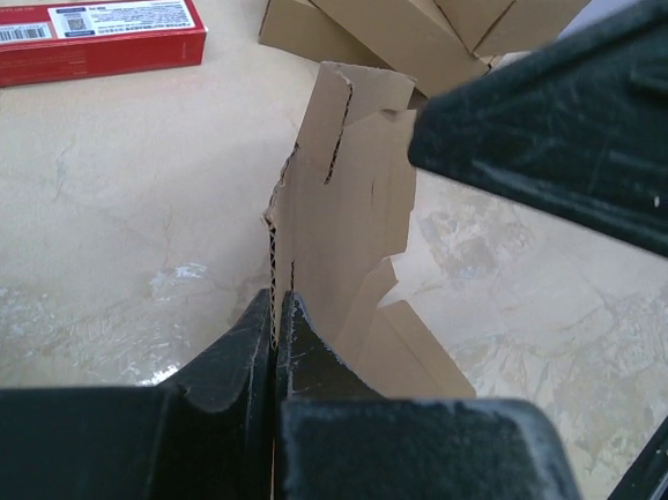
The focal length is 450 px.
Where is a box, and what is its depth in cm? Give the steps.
Position in the image: (27, 44)
Edges: (86, 4), (91, 75)
Apparent size = √((91 − 86)² + (75 − 4)²) = 71 px
Physical size ≈ 6.0 cm
Distance = focal length × physical size / apparent size = 450 × 6.0 / 71 = 38.0 cm
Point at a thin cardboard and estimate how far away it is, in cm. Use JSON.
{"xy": [296, 27], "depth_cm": 47.9}
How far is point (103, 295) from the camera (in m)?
0.331
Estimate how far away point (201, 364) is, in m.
0.086
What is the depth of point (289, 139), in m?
0.454
